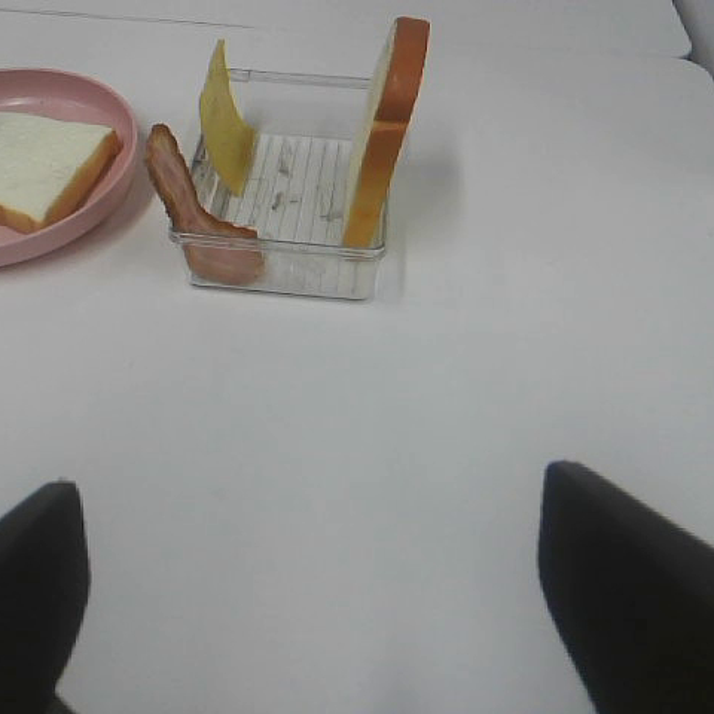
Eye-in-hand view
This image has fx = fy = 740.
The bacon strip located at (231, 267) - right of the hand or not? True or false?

false

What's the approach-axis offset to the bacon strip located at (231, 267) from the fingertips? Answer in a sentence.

The forward offset of the bacon strip located at (231, 267) from the gripper's fingertips along the gripper's axis is 0.346m.

